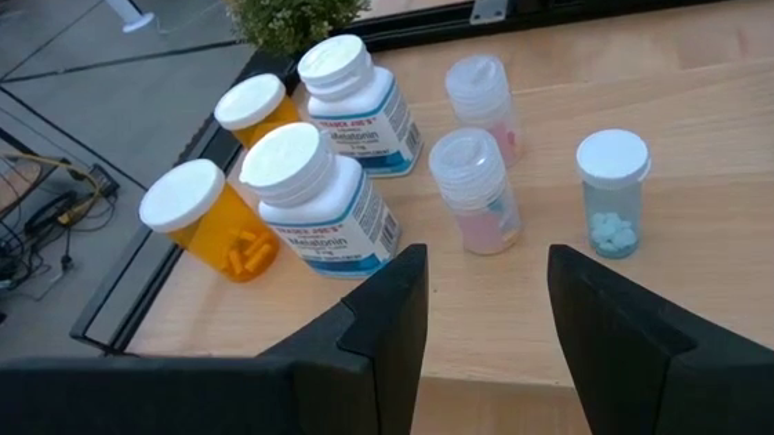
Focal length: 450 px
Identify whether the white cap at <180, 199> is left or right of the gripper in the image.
left
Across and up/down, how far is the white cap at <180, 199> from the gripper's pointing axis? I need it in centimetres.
left: 14.5 and down: 2.5
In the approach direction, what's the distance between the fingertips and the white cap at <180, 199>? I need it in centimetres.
11.3
